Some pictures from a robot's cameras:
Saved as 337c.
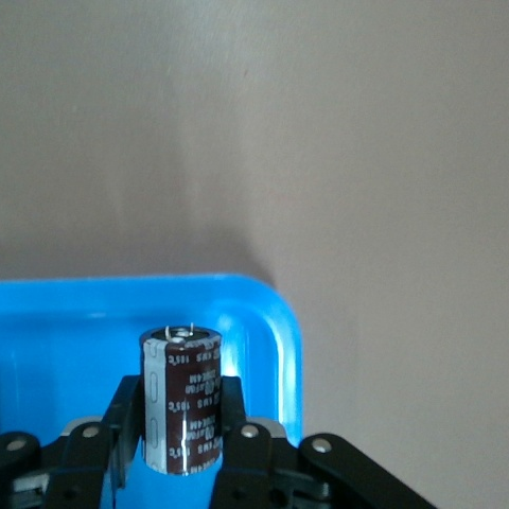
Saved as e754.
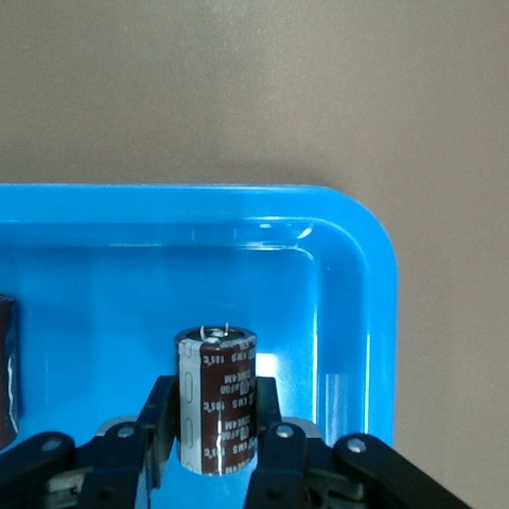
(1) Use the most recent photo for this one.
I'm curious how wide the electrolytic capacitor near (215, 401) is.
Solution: 2.6 centimetres
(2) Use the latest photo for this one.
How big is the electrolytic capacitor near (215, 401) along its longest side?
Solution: 5.0 centimetres
